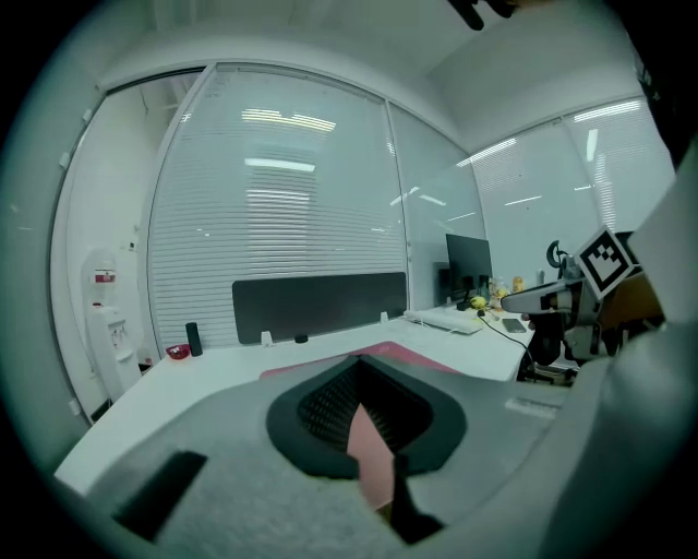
**Question:** Relative to the spot at (372,276), how far back does the spot at (466,154) sit in inches? Round it. Just the number.
**Answer:** 24

**Question:** Work out how far the spot at (385,305) is from the camera's viewpoint. In inches, please. Round it. Just the number.
**Answer:** 32

**Question:** Quick one: depth of the spot at (497,264) in inches? Round it. Just the number.
**Answer:** 52

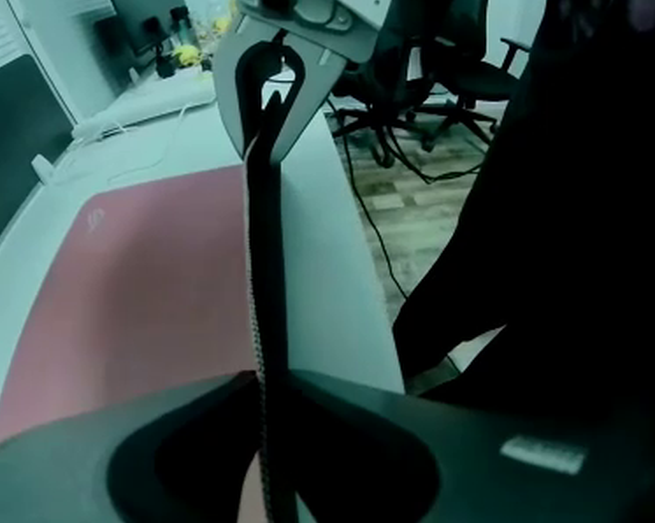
**Question:** Relative to the spot at (262,128), how far back does the spot at (118,37) sit in inches? Round it. Just the number.
**Answer:** 13

**Question:** Work out how far the spot at (190,79) is from the camera's viewpoint. In inches, please. Round it. Just the number.
**Answer:** 20

**Question:** Quick one: depth of the spot at (315,283) in inches? Round it. Just the number.
**Answer:** 9

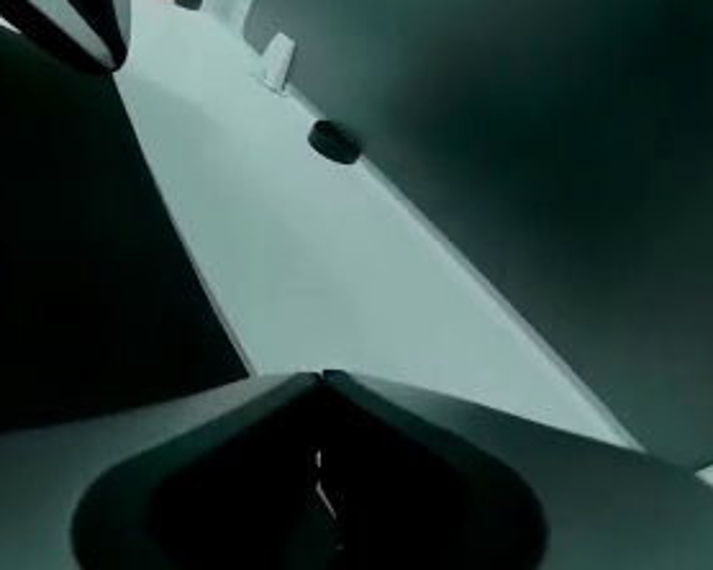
**Question:** Relative to the spot at (178,288), how far back does the spot at (506,1) sit in inches? Round it. Just the number.
**Answer:** 2

**Question:** Work out how far the spot at (273,70) is from the camera's viewpoint. In inches, please. Round it. Just the number.
**Answer:** 15

**Question:** Quick one: depth of the spot at (109,163) in inches? Round it. Just the number.
**Answer:** 8

